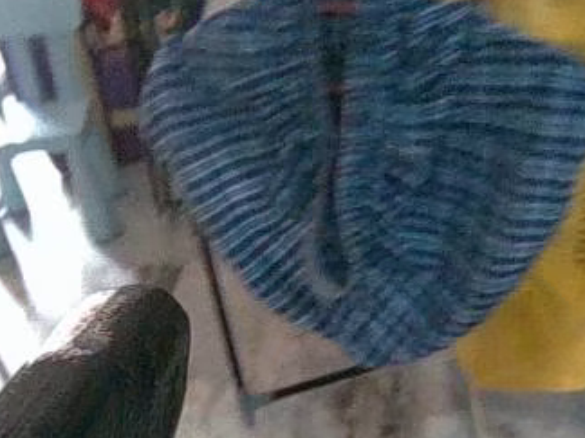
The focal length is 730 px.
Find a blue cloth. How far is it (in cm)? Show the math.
Pixel: (383, 226)
Edge pixels: (187, 34), (537, 254)
Span in pixels = sqrt((537 - 187)^2 + (254 - 34)^2) = 413 px
Real span ≈ 37.0 cm
Distance from the camera = focal length * real span / span in pixels = 730 * 37.0 / 413 = 65.4 cm
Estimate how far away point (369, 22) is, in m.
0.59
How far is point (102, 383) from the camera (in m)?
0.07
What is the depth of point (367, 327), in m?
0.73
